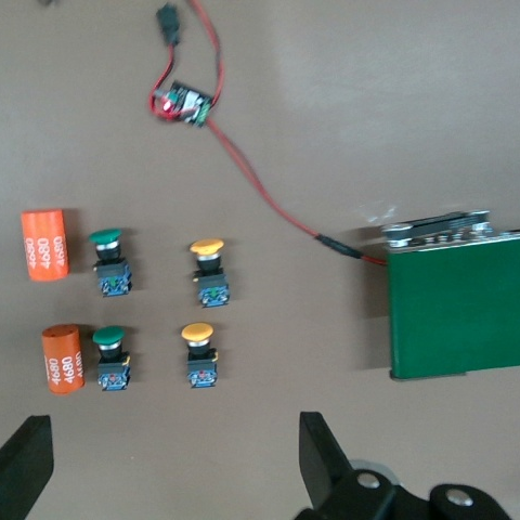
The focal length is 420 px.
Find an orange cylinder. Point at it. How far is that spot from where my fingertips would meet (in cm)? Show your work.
Where the fingertips would meet: at (178, 423), depth ≈ 16.4 cm
Orange cylinder: at (43, 224), depth ≈ 48.2 cm
Ahead = object depth − fingertip depth = 48.2 − 16.4 = 31.8 cm
Right of the fingertips ≈ -17.5 cm
Down from the fingertips ≈ -10.8 cm
Total distance = √(ahead² + right² + down²) = √(31.8² + (-17.5)² + (-10.8)²) = 37.9 cm
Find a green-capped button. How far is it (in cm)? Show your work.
Position in the image: (106, 336)
Edges: (93, 335), (122, 335)
Size in pixels = 122 − 93 = 29 px
Actual size ≈ 3.7 cm
Depth = focal length × actual size / size in pixels = 420 × 3.7 / 29 = 53.6 cm
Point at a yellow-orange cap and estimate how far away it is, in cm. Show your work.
Position in the image: (209, 246)
Edges: (190, 247), (221, 247)
Size in pixels = 221 − 190 = 31 px
Actual size ≈ 3.7 cm
Depth = focal length × actual size / size in pixels = 420 × 3.7 / 31 = 50.1 cm
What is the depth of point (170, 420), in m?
0.58
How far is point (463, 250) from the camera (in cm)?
43.7
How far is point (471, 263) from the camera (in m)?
0.44
